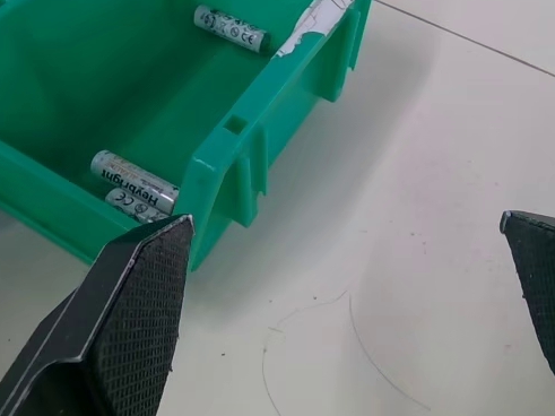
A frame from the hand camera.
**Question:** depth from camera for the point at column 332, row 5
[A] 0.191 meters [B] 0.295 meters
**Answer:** A

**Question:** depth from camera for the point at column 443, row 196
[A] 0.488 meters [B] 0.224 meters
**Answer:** B

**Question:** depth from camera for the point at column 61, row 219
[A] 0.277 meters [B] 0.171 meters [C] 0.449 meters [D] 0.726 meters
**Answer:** B

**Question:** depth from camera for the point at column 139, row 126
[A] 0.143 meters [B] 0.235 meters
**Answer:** B

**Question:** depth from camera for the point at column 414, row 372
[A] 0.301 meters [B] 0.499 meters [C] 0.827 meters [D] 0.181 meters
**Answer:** D

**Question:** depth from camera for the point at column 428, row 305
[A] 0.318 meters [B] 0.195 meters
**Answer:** B

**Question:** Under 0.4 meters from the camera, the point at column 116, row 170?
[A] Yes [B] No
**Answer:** A

